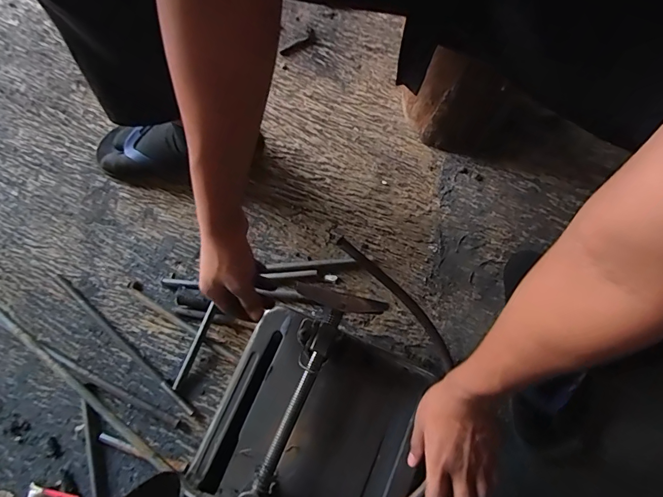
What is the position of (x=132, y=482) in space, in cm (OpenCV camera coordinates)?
(-26.9, 31.6, 54.1)

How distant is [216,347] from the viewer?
582 mm

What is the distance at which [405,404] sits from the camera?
49.9 cm

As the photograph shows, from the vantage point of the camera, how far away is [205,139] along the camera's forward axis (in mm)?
332

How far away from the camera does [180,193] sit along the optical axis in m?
0.638

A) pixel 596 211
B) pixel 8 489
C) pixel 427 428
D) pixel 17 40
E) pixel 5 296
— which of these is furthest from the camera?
pixel 17 40

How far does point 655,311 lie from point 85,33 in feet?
1.790

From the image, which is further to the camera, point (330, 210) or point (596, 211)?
point (330, 210)

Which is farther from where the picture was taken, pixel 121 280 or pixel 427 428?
pixel 121 280

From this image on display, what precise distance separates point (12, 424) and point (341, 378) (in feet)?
1.547

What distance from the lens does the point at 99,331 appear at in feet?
1.928

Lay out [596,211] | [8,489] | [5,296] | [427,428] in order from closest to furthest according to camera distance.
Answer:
1. [596,211]
2. [427,428]
3. [8,489]
4. [5,296]

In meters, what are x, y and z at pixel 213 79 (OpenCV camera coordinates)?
(-0.090, -0.129, 0.305)

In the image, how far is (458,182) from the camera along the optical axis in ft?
2.089

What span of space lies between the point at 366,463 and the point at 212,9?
0.486 meters

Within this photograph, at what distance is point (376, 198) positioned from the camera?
25.02 inches

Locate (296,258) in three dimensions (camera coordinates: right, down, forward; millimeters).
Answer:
(-54, 15, 611)

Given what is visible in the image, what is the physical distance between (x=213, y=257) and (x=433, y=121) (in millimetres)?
397

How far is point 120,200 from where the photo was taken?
0.640m

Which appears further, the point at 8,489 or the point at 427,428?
the point at 8,489

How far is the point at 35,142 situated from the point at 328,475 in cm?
69.2

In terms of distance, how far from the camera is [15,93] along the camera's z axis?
0.693 metres

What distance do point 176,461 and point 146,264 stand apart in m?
0.283
